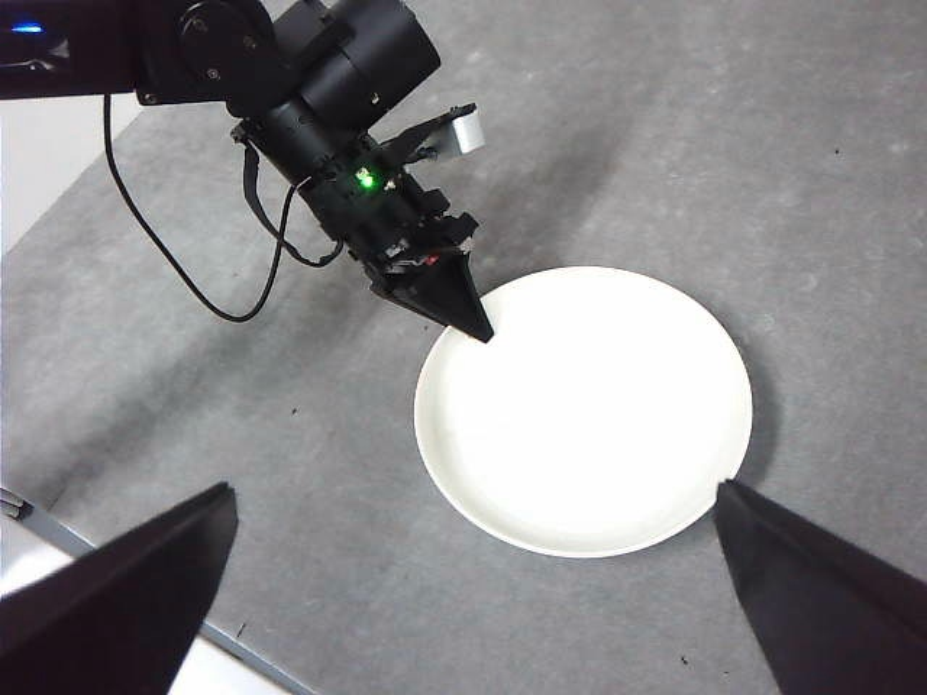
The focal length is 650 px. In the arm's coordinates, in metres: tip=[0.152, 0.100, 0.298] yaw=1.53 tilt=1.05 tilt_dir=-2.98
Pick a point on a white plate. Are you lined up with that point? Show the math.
White plate: pixel (581, 435)
Going straight down, the gripper lands: below the picture
Gap right in the picture ≈ -0.019 m
Gap up in the picture ≈ 0.159 m
Picture right, in the arm's axes = (cos(yaw), sin(yaw)) = (cos(1.53), sin(1.53)) = (0.041, 0.999)
Picture up, in the arm's axes = (-sin(yaw), cos(yaw)) = (-0.999, 0.041)
Move = gap right · picture right + gap up · picture up = -0.019 · (0.041, 0.999) + 0.159 · (-0.999, 0.041) = (-0.160, -0.012) m
New position = tip + move = (0.152, 0.100) + (-0.160, -0.012) = (-0.008, 0.088) m
Length of the move = √((-0.160)² + (-0.012)²) = 0.160 m
Lined up (within 0.02 m)? 0.160 ≥ 0.02, so no
